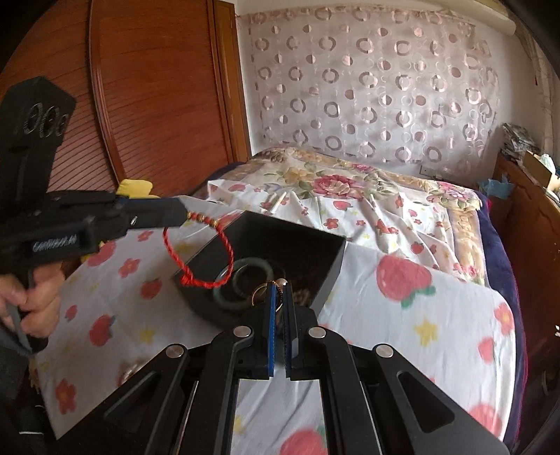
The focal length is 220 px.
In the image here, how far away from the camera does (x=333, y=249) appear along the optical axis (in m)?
0.216

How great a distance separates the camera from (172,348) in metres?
0.065

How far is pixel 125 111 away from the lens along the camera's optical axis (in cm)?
59.4

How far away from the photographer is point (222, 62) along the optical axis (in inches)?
35.92

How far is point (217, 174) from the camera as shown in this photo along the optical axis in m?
1.158

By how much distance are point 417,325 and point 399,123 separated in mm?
1823

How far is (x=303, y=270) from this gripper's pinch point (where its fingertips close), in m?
0.116

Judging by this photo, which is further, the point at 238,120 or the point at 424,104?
the point at 238,120

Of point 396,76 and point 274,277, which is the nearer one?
point 274,277

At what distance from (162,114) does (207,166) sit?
41.8cm

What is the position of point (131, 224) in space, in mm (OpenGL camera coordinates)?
(-91, 7, -110)

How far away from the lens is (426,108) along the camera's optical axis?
120.3 cm

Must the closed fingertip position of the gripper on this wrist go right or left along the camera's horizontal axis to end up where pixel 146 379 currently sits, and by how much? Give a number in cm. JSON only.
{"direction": "left", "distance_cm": 4.4}

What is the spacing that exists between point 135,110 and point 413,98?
186.7cm

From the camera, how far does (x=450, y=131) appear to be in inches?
46.82

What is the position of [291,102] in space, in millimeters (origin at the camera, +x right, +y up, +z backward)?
(115, 1248, -1742)

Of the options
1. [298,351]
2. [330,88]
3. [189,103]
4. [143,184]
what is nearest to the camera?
[298,351]

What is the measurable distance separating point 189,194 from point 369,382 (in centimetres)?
115.9

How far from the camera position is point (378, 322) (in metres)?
0.191

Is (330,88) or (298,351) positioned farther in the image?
(330,88)

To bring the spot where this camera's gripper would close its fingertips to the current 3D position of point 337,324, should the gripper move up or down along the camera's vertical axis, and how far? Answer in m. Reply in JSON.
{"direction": "down", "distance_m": 0.052}

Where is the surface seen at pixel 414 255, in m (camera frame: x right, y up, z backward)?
(0.430, -0.062, -0.589)

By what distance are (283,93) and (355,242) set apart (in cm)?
172.5

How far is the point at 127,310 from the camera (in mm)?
220

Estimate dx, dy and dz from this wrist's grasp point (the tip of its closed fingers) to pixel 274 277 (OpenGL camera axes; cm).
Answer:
(-0.6, -0.9, -10.7)

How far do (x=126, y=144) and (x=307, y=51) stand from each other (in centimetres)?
164.8

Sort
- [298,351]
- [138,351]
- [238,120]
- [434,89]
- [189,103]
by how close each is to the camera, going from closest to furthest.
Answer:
[298,351], [138,351], [189,103], [434,89], [238,120]
